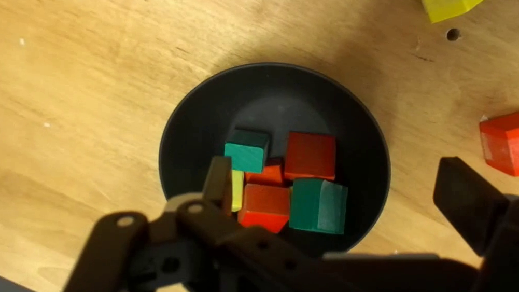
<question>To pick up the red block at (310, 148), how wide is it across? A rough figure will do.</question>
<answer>4 cm</answer>
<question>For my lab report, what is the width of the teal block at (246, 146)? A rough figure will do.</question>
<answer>3 cm</answer>
